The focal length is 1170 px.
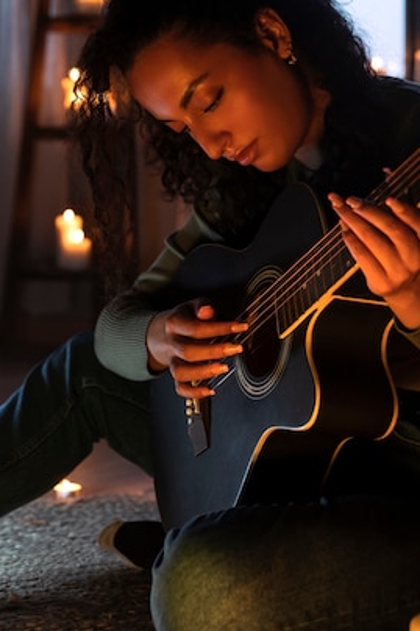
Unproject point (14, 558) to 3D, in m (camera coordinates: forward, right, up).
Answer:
(1.61, -0.27, -0.33)

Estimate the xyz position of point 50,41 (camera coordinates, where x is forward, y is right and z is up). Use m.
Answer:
(3.63, -0.50, 0.86)

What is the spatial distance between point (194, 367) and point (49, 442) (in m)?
0.29

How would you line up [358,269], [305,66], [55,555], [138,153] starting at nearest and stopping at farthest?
[358,269], [305,66], [55,555], [138,153]

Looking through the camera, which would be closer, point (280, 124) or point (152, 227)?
point (280, 124)

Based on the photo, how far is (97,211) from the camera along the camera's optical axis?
160cm

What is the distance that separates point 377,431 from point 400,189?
258 mm

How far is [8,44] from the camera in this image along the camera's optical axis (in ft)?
12.1

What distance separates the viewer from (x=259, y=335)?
1249 millimetres

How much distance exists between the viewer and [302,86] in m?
1.29

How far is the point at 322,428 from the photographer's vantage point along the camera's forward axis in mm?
1138

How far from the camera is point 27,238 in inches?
143

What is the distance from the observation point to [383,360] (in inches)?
44.3

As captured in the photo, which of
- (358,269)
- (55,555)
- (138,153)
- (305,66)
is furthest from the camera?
(138,153)

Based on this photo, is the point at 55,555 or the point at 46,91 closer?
the point at 55,555

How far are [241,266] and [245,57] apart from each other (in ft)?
0.83

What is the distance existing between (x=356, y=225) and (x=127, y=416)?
2.09ft

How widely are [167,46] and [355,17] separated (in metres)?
0.31

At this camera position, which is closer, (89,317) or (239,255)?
(239,255)

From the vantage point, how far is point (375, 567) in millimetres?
1120

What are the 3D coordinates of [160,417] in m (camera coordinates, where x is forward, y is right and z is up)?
(1.45, -0.06, -0.13)

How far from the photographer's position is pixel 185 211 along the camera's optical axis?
335 cm

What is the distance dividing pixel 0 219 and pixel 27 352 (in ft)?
1.53
